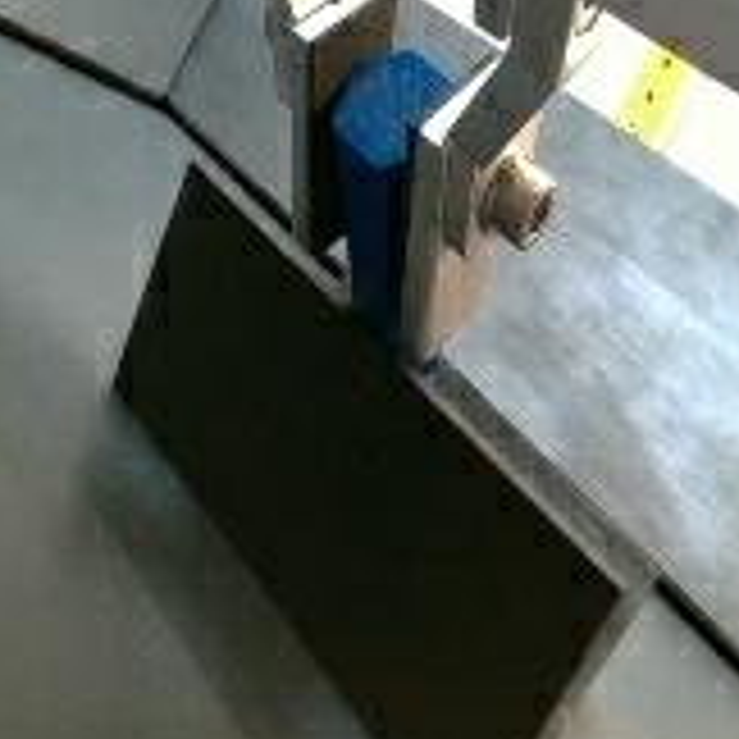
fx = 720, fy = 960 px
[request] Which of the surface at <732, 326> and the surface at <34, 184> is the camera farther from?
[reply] the surface at <732, 326>
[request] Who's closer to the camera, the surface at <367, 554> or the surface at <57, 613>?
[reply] the surface at <57, 613>
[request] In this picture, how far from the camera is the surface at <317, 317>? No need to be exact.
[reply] approximately 150 mm
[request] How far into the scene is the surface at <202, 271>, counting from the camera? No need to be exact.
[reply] approximately 166 mm
